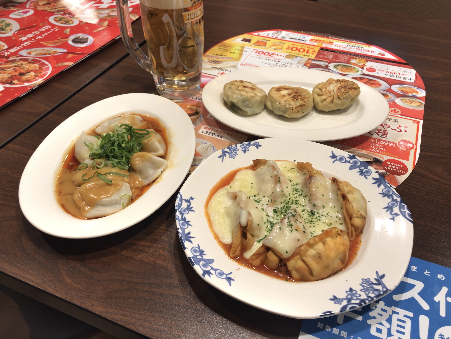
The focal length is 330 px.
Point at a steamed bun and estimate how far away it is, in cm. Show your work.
Position in the image: (289, 101)
Endpoints: (266, 99), (313, 104)
Apparent size = √((313 - 266)² + (104 - 99)²) = 47 px
True size ≈ 6.8 cm
Depth = focal length × true size / apparent size = 330 × 6.8 / 47 = 47.7 cm
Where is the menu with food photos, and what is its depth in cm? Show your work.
Position in the image: (332, 60)
Endpoints: (204, 60), (422, 116)
Apparent size = √((422 - 204)² + (116 - 60)²) = 225 px
True size ≈ 39.8 cm
Depth = focal length × true size / apparent size = 330 × 39.8 / 225 = 58.4 cm
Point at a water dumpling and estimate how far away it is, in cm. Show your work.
Position in the image: (319, 256)
Endpoints: (291, 273), (348, 238)
Apparent size = √((348 - 291)² + (273 - 238)²) = 67 px
True size ≈ 6.1 cm
Depth = focal length × true size / apparent size = 330 × 6.1 / 67 = 30.0 cm
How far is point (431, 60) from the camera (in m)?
0.61
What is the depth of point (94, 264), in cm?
32.9
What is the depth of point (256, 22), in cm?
73.6
